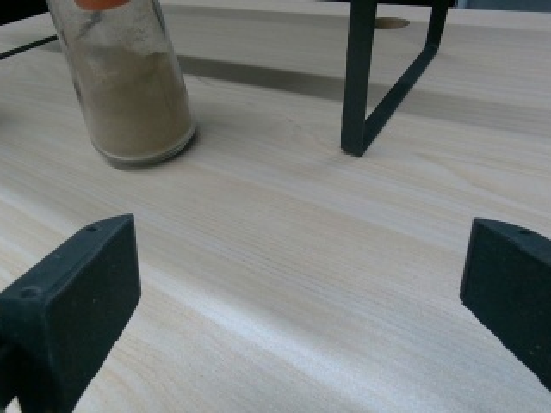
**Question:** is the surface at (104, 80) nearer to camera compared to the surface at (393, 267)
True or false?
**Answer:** False.

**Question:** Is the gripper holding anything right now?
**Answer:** No, its two dark jaws are open with nothing between them.

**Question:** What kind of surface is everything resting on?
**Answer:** It is a light-coloured surface with a wood-grain pattern.

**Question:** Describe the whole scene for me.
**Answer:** Two dark gripper jaws are open over a pale wood-grain surface. At the upper left is a clear container with an orange top and brownish powder inside, and near the top right is a black frame-like leg standing on the surface.

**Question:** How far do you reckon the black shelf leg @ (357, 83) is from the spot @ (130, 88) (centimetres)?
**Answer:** 13.0 centimetres.

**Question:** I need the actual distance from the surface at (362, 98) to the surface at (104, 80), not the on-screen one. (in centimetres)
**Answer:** 14.7 centimetres.

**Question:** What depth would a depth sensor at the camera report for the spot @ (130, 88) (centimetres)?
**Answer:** 21.5 centimetres.

